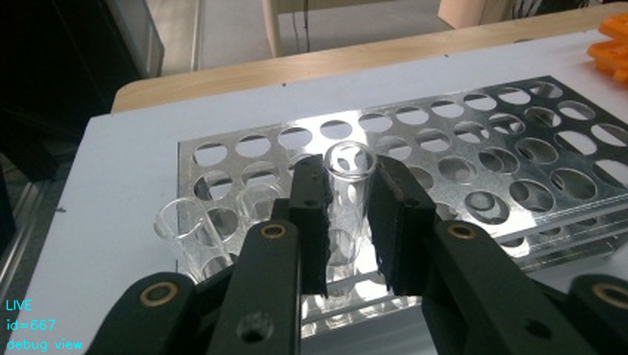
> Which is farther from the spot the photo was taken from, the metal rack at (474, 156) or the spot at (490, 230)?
The metal rack at (474, 156)
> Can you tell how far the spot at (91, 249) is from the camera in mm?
220 mm
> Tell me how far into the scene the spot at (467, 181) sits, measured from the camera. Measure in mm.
151 mm
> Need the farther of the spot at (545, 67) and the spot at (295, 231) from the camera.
The spot at (545, 67)
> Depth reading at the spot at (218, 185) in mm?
160 mm
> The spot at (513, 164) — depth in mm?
158 mm
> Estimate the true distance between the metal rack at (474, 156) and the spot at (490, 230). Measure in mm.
43 mm
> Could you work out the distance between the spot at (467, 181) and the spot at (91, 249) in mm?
241 mm
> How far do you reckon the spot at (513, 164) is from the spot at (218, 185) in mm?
146 mm
